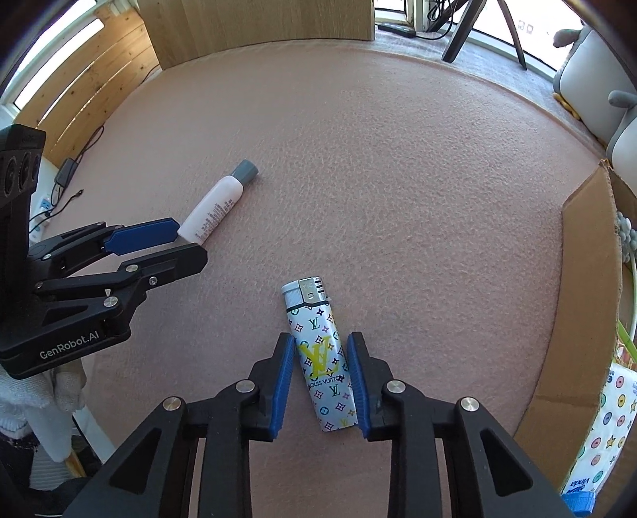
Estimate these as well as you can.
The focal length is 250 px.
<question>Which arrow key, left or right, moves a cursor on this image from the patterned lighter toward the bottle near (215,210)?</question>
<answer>left</answer>
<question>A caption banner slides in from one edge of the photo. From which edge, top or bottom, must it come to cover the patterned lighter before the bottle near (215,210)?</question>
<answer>bottom</answer>
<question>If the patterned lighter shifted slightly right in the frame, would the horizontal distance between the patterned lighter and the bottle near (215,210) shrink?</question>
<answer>no</answer>
